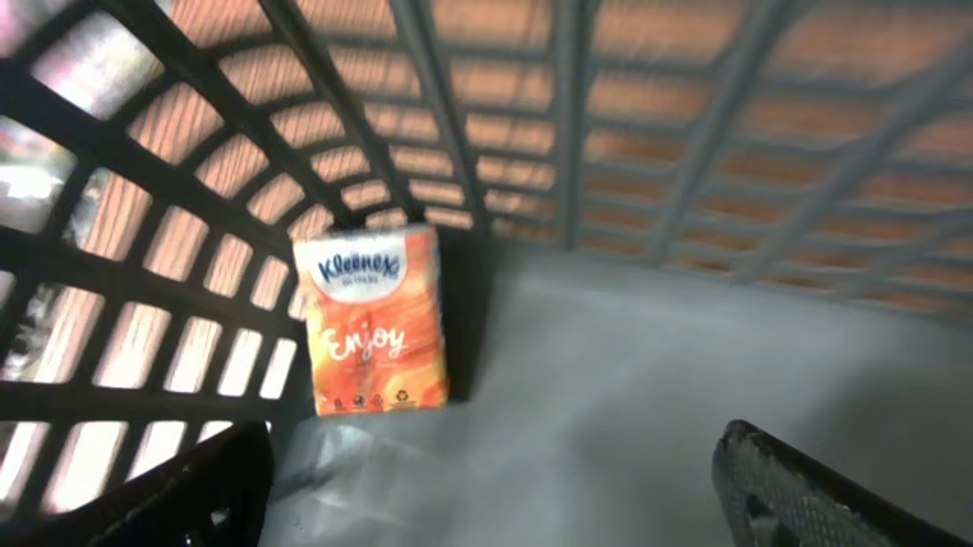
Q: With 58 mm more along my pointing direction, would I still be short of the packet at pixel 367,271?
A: yes
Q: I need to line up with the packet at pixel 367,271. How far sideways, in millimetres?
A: left 47
